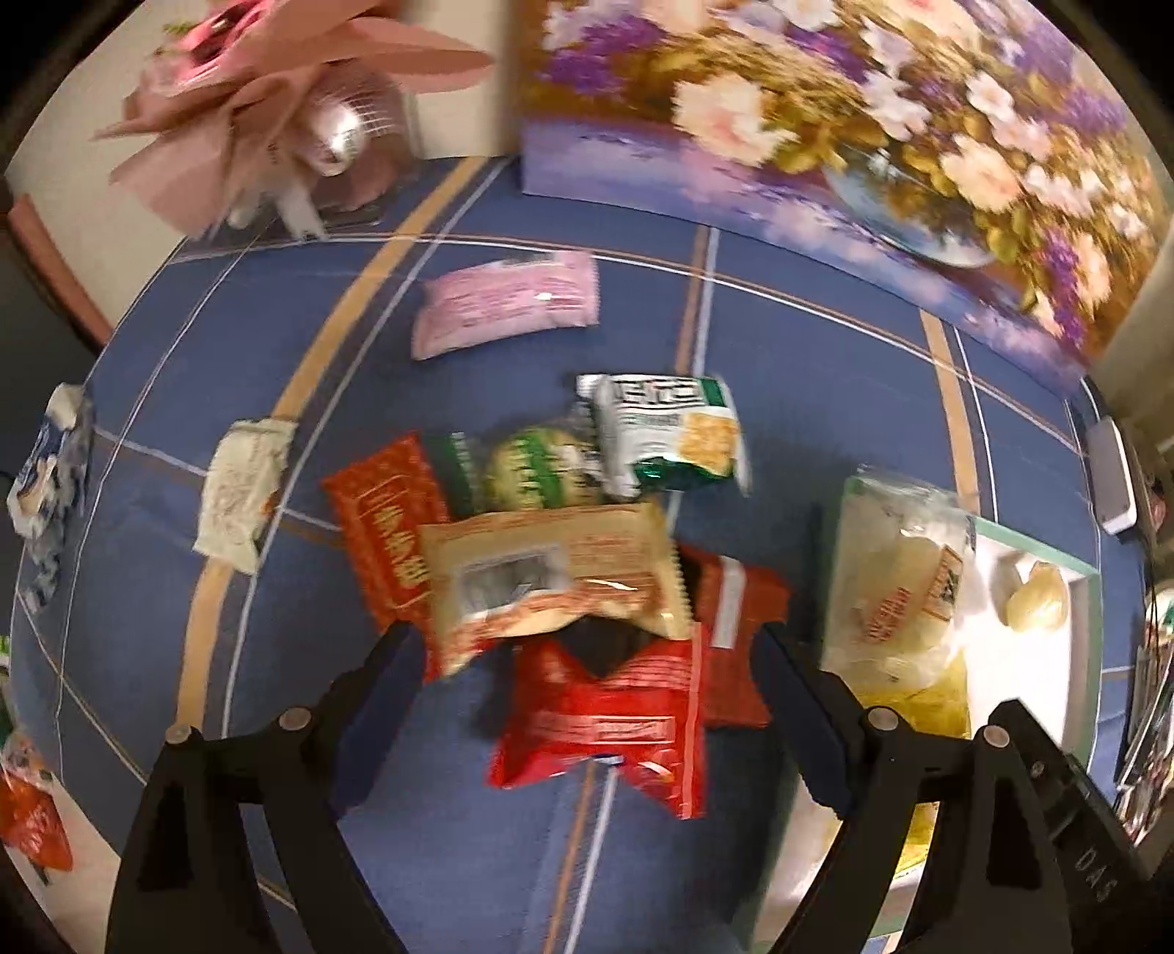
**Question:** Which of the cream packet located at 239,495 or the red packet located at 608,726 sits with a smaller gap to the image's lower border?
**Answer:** The red packet.

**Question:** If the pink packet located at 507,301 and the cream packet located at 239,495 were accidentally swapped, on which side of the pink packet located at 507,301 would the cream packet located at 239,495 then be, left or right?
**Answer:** Right.

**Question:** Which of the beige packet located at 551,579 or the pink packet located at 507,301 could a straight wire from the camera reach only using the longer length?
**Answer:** The pink packet.

